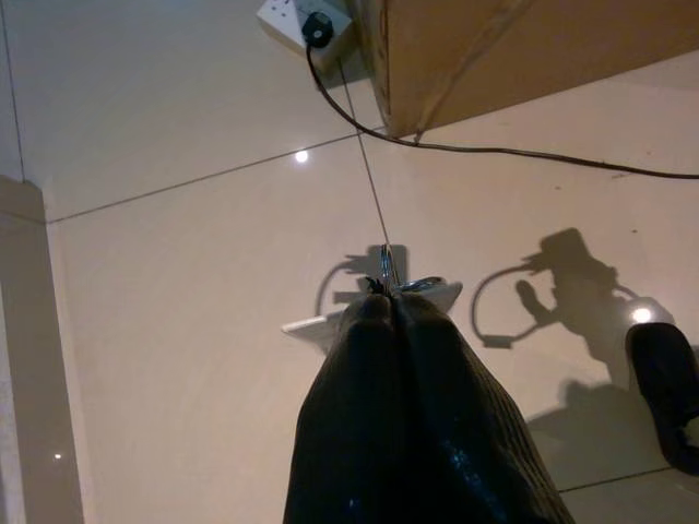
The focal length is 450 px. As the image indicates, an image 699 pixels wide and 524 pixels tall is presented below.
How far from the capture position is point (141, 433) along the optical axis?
2.138 feet

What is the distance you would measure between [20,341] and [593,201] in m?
0.858

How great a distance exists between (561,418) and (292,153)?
545 mm

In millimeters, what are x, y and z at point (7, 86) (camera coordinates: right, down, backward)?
(-596, -301, -753)

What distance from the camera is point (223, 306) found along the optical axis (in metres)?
0.668

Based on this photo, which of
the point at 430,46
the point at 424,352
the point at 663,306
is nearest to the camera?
the point at 424,352

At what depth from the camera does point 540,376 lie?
61.5 centimetres

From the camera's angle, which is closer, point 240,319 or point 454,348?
point 454,348

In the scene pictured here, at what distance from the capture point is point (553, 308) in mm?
627

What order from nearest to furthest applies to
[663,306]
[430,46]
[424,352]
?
[424,352] → [430,46] → [663,306]

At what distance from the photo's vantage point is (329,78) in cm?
68.9

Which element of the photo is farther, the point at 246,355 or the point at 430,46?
the point at 246,355

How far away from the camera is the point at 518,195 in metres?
0.648

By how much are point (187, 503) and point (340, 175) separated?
52.8 centimetres

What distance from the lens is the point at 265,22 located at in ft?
2.269

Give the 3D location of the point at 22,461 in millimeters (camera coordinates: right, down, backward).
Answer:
(-452, 269, -598)

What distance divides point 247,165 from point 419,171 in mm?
266

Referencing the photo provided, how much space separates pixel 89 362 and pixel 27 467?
0.152 m

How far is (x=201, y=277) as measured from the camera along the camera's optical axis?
2.224 feet

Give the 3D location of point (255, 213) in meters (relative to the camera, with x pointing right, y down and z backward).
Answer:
(-0.154, -0.075, -0.679)

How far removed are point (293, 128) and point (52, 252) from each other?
0.436m

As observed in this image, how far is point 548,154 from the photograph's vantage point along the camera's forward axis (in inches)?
25.67

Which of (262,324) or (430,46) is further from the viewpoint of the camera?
(262,324)
